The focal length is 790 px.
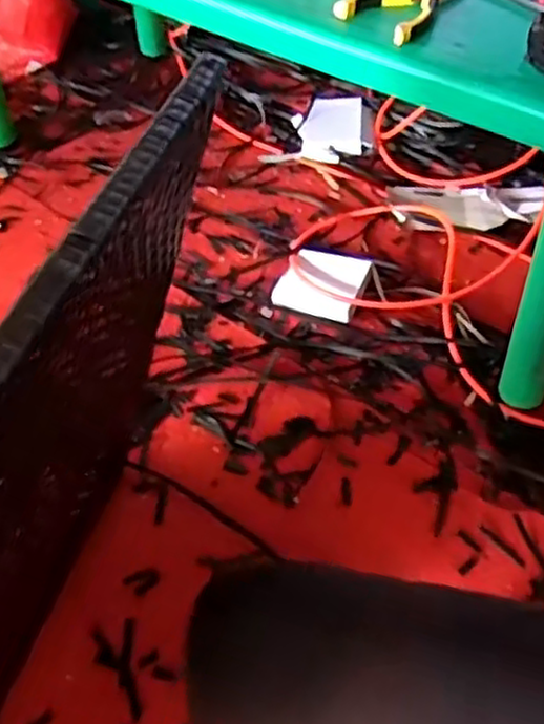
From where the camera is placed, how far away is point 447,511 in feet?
3.106

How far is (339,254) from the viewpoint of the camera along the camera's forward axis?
3.980ft

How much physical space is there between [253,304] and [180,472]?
12.02 inches

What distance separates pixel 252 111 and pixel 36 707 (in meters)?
1.128

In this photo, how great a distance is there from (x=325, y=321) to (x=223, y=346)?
0.157 meters

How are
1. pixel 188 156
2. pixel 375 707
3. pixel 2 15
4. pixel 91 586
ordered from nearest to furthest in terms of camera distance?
pixel 375 707, pixel 188 156, pixel 91 586, pixel 2 15

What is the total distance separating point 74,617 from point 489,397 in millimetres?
581

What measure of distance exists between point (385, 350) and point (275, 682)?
2.517ft

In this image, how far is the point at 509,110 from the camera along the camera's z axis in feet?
2.196

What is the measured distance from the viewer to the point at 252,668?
0.411 meters

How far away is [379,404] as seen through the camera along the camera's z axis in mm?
1049

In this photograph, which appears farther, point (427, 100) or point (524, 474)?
point (524, 474)

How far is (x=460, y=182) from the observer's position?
4.432 feet

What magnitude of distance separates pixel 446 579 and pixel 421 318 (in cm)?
39.6

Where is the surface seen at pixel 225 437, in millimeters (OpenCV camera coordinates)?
(-59, 95, 1040)

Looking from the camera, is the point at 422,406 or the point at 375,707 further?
the point at 422,406

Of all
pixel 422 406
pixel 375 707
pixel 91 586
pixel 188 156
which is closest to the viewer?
pixel 375 707

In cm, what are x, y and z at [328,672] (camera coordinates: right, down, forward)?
(2.8, 15.1, 40.5)

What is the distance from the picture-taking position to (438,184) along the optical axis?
1.365 metres

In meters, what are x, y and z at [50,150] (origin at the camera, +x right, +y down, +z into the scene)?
(-0.433, -0.416, 1.524)

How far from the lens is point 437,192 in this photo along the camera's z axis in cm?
135.9

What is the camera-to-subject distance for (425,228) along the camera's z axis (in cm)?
128.6

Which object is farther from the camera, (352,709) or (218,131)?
(218,131)
